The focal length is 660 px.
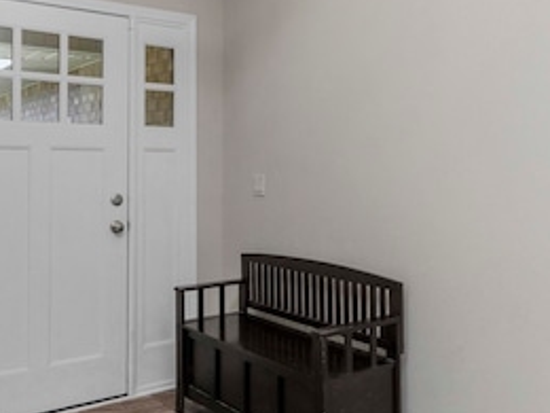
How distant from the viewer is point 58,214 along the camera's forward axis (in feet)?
11.4

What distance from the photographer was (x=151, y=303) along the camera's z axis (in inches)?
149

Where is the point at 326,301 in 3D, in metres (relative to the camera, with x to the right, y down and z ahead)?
(0.24, 0.41, 3.01)

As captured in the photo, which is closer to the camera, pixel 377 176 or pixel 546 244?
pixel 546 244

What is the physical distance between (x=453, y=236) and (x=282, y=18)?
5.22 feet

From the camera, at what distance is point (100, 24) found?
139 inches

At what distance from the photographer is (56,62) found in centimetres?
344

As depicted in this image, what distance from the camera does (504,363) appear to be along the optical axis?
2.28m

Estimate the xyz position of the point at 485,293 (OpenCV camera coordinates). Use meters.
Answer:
(0.74, 0.30, 2.32)

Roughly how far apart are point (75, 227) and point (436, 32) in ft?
6.89

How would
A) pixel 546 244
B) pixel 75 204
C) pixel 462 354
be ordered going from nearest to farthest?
pixel 546 244, pixel 462 354, pixel 75 204

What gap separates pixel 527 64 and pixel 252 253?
78.5 inches

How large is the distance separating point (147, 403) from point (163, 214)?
98 centimetres

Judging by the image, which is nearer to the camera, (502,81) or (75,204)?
(502,81)

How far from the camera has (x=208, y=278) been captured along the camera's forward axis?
4.02 metres

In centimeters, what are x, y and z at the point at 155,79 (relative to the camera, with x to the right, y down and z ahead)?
(-66, -72, 374)

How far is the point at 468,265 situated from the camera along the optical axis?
2.39 meters

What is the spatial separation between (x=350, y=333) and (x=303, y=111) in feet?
4.01

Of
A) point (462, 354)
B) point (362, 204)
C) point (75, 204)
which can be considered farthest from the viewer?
point (75, 204)

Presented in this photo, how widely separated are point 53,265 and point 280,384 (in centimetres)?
143

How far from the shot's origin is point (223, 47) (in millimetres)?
3957

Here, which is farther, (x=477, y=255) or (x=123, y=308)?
(x=123, y=308)

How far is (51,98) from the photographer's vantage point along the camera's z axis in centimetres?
344
